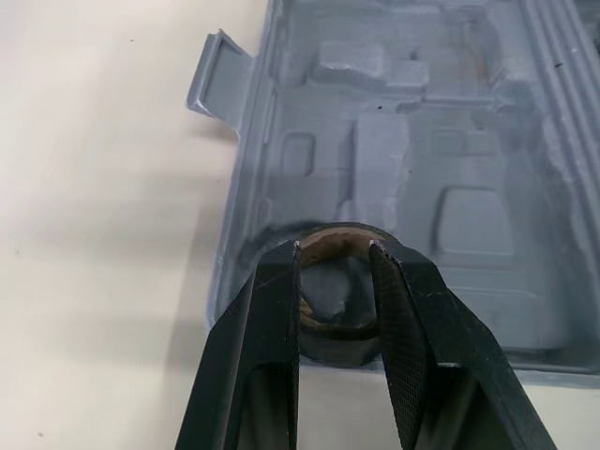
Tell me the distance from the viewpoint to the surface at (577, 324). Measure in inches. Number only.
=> 4.3
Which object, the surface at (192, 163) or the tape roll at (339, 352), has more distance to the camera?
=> surface at (192, 163)
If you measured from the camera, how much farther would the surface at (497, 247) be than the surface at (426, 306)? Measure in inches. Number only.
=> 2.3
